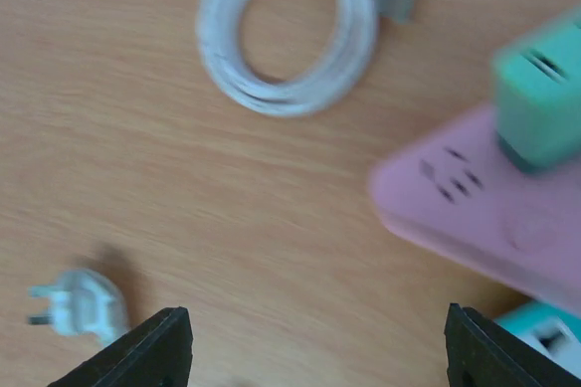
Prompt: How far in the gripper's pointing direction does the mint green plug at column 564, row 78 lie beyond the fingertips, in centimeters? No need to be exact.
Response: Estimated 5 centimeters.

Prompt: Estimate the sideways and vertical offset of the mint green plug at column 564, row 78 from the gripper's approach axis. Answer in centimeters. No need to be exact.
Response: The gripper should go 7 centimeters right and 5 centimeters up.

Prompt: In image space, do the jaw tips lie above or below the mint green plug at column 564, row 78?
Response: In the image, the jaw tips are below the mint green plug at column 564, row 78.

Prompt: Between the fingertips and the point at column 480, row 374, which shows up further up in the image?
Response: In the image, the fingertips appear further up.

